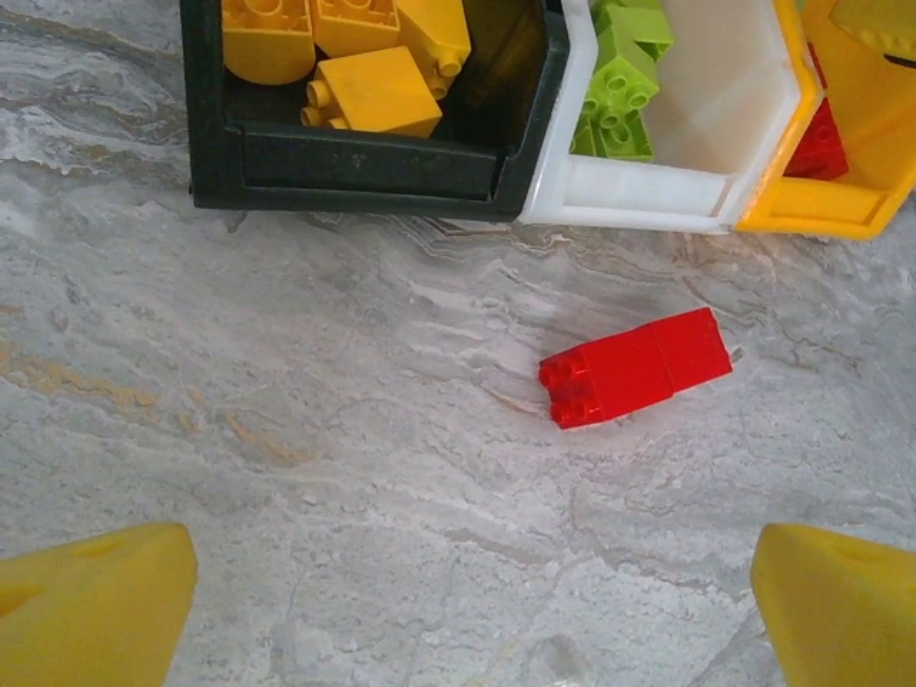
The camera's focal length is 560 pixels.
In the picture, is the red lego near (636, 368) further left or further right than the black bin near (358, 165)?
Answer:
right
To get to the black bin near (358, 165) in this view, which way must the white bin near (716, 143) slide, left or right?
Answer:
left
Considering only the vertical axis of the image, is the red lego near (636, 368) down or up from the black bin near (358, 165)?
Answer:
down
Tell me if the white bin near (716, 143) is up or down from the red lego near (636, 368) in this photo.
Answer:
up
